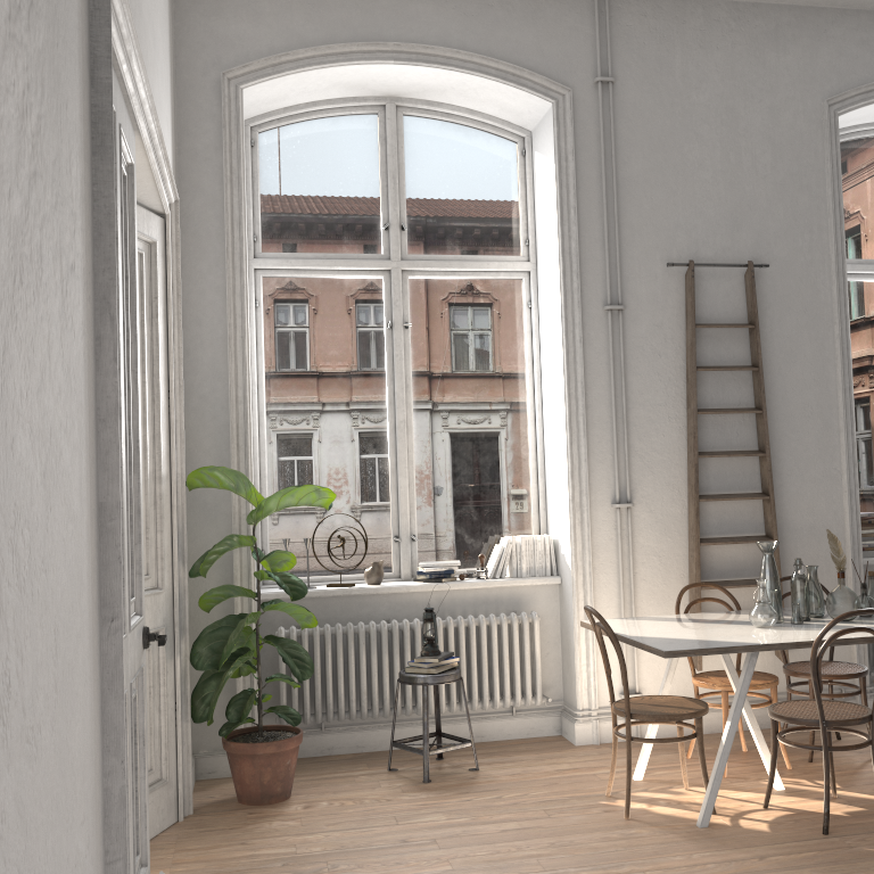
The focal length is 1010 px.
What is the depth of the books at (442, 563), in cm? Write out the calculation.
Edge pixels: (418, 563), (460, 563)
Physical size ~ 25.3 cm
Apparent size = 460 - 418 = 42 px
Distance from the camera = focal length * physical size / apparent size = 1010 * 25.3 / 42 = 608.4 cm
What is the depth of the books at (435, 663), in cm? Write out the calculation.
Edge pixels: (405, 667), (459, 661)
Physical size ~ 29.0 cm
Apparent size = sqrt((459 - 405)**2 + (667 - 661)**2) = 54 px
Distance from the camera = focal length * physical size / apparent size = 1010 * 29.0 / 54 = 542.4 cm
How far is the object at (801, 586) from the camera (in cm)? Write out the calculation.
Edge pixels: (798, 557), (800, 623)
Physical size ~ 32.0 cm
Apparent size = sqrt((800 - 798)**2 + (623 - 557)**2) = 66 px
Distance from the camera = focal length * physical size / apparent size = 1010 * 32.0 / 66 = 489.7 cm
